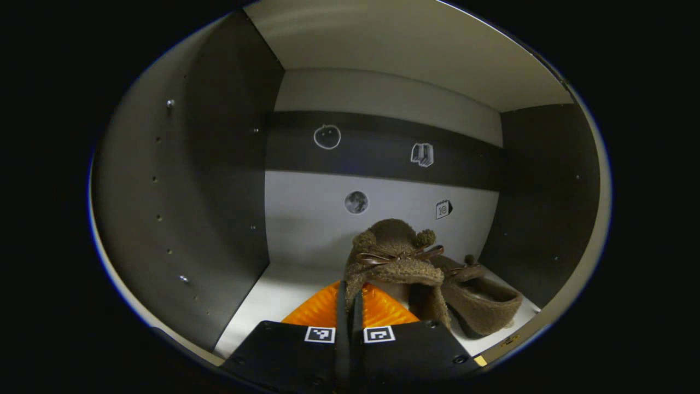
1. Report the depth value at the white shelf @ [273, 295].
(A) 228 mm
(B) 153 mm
(A)
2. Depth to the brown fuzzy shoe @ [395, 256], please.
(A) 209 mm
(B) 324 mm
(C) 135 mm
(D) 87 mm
(C)
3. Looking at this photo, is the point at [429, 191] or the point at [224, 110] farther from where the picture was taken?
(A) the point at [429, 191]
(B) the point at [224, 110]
(A)
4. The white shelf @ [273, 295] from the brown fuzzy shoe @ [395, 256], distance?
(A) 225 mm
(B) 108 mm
(A)
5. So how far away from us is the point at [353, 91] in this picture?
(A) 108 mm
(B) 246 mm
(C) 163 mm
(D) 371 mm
(B)
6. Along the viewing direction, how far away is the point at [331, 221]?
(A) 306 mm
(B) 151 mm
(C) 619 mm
(A)
